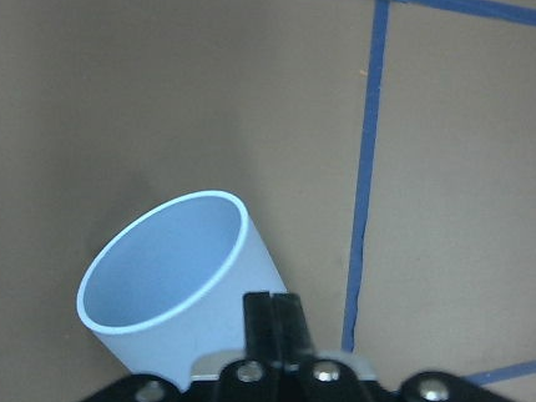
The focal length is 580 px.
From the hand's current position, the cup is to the left.
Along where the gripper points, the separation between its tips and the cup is 7.4 centimeters.
